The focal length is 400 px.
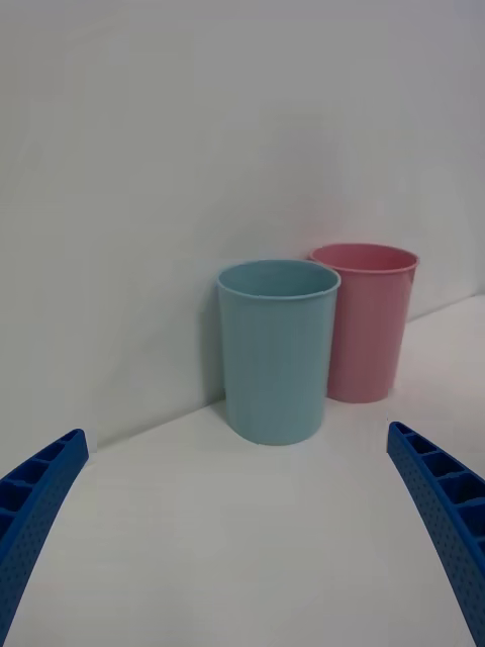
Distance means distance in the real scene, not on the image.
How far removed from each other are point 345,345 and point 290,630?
0.369 meters

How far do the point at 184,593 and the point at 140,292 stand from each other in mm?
340

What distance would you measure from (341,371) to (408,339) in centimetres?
29.3

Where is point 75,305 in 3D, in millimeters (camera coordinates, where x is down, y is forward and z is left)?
(-24, 478, 200)

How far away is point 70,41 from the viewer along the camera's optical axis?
38.7 cm

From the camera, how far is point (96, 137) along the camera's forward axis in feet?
1.404

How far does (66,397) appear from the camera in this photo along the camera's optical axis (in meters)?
0.510

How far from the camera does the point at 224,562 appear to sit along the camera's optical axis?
1.318 feet

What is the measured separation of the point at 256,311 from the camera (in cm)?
47.3

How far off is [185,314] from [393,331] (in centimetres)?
31.3

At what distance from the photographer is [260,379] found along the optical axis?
20.24 inches

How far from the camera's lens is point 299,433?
1.825 ft

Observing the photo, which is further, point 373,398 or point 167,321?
point 373,398

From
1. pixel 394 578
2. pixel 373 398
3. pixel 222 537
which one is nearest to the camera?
pixel 394 578

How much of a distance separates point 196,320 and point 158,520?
0.873 feet

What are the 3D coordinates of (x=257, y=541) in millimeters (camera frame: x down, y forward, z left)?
(231, 423, -17)

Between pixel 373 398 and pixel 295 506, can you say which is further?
pixel 373 398

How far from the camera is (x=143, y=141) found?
0.456 m

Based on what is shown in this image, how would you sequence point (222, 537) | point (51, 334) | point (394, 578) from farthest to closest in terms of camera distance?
1. point (51, 334)
2. point (222, 537)
3. point (394, 578)

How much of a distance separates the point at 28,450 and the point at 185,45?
0.523 m

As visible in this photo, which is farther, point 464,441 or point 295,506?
point 464,441

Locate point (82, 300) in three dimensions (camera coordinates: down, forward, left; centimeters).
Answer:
(-3.0, 48.0, 19.2)

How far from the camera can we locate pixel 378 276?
546 millimetres
